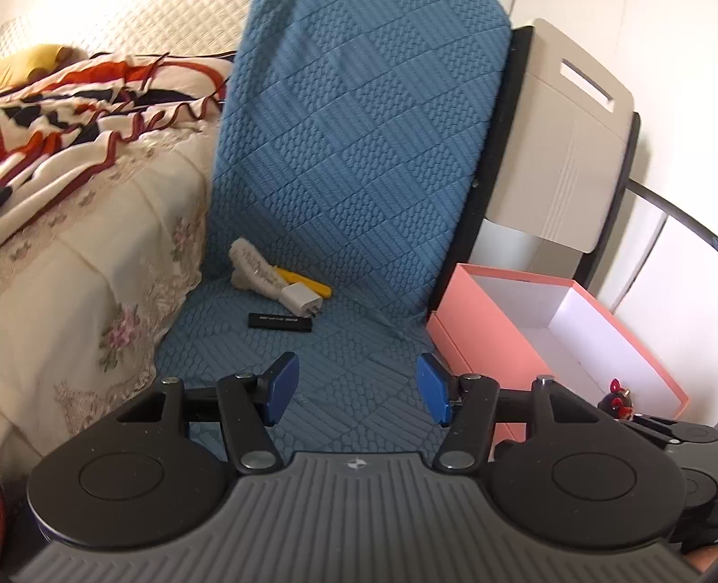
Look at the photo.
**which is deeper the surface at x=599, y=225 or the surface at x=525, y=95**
The surface at x=599, y=225.

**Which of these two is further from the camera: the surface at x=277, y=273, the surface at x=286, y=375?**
The surface at x=277, y=273.

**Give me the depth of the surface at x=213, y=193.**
About 43.8 centimeters.

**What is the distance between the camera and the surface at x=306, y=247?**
About 49.2 centimeters.

